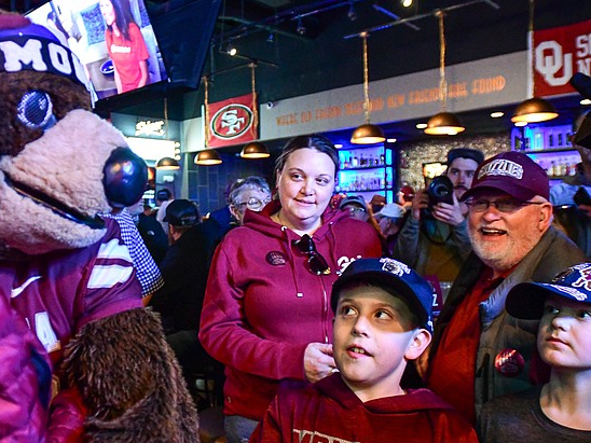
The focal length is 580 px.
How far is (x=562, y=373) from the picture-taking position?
1.51 m

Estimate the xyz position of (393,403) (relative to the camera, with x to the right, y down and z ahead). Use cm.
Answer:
(22, 44, 143)

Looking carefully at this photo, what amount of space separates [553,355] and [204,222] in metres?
2.62

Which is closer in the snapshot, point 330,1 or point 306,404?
point 306,404

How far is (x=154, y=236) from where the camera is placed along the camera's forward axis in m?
4.40

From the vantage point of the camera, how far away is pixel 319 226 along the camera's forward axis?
2.21m

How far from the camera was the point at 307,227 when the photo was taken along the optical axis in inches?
86.0

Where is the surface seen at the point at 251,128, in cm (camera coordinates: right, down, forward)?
(-89, -175, 1109)

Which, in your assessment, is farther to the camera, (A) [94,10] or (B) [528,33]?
(B) [528,33]

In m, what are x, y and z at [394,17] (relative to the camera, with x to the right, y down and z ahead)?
(1.40, -3.06, 9.27)

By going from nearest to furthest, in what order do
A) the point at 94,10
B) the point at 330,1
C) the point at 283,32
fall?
the point at 94,10
the point at 330,1
the point at 283,32

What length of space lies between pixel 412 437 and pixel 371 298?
0.34 meters

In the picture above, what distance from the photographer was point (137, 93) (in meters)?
3.75

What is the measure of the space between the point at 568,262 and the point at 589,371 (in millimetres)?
387

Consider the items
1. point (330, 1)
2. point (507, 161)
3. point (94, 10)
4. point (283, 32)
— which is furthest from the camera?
point (283, 32)

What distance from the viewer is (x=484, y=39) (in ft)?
28.3

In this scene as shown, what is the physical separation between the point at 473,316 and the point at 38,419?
142 cm

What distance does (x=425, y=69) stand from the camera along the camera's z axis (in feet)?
29.8

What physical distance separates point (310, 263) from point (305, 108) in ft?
28.3

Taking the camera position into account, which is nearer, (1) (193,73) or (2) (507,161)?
(2) (507,161)

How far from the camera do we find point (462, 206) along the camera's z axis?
126 inches

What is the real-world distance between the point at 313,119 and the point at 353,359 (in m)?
9.12

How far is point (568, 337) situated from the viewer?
4.80 ft
